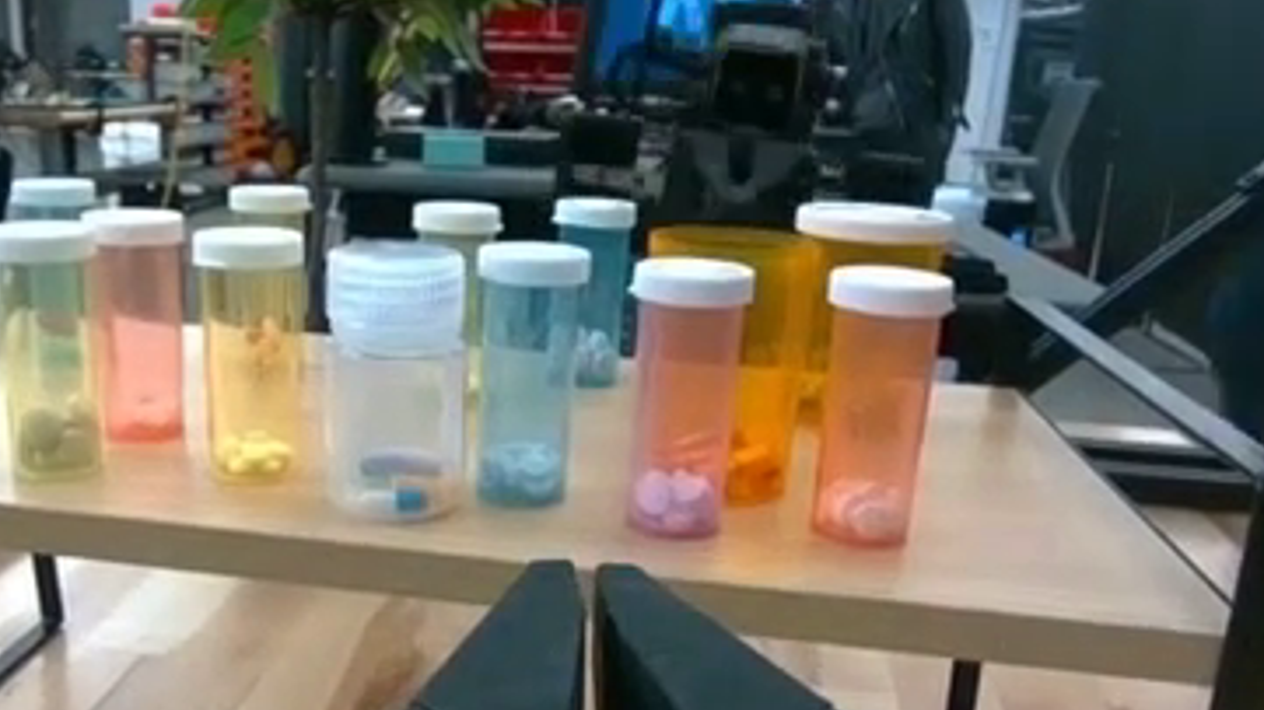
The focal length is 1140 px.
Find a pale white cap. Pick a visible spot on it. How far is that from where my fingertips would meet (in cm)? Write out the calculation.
Where the fingertips would meet: pixel (591, 611), depth ~ 11.0 cm
Pale white cap: pixel (674, 281), depth ~ 25.3 cm
Ahead = object depth - fingertip depth = 25.3 - 11.0 = 14.3 cm
Right of the fingertips ~ 3.2 cm
Down from the fingertips ~ -4.8 cm
Distance = sqrt(ahead**2 + right**2 + down**2) = sqrt(14.3**2 + 3.2**2 + (-4.8)**2) = 15.4 cm
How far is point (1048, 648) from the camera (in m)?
0.23
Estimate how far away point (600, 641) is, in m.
0.09
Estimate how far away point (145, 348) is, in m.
0.31
